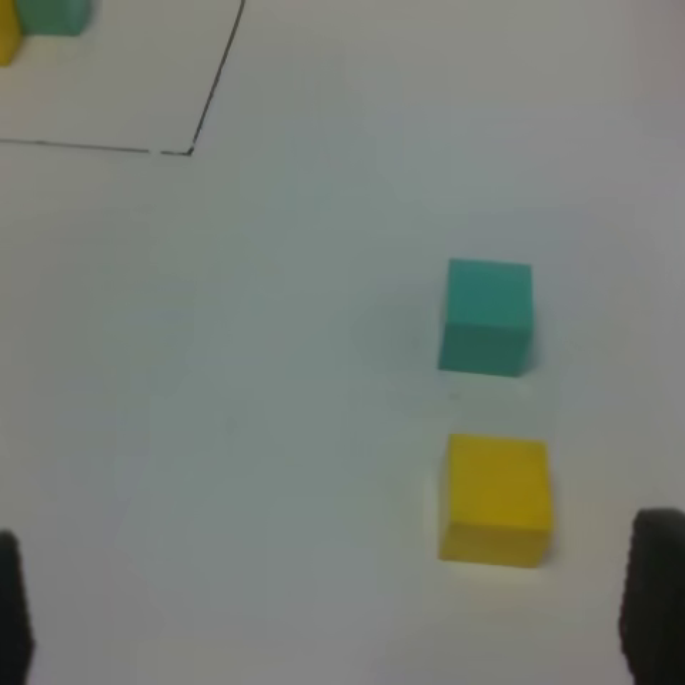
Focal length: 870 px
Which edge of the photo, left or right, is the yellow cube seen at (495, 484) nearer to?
Right
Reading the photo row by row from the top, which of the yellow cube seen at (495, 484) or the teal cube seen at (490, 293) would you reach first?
The teal cube
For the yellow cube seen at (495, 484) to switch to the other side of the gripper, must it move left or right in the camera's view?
Left
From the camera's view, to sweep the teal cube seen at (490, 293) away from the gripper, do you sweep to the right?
Yes
